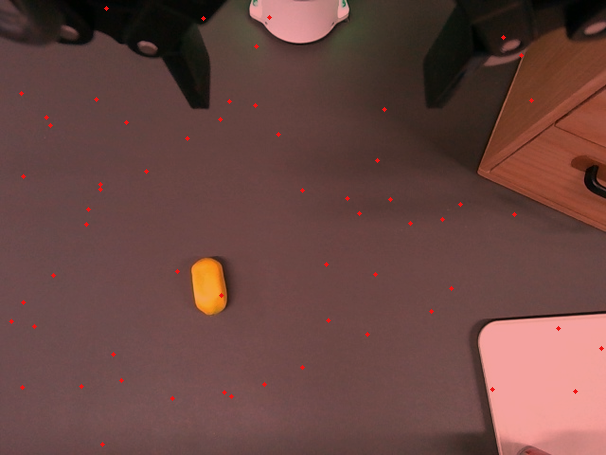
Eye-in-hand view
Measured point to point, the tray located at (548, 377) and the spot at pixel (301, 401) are 358 mm apart.
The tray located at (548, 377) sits 521 mm from the camera.
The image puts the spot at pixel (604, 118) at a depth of 410 mm.
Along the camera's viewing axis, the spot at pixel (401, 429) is 501 mm out.
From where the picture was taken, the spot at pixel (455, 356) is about 528 mm away.
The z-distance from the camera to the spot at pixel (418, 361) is 526 mm.
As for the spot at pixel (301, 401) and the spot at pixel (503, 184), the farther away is the spot at pixel (503, 184).
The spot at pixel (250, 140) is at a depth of 620 mm.
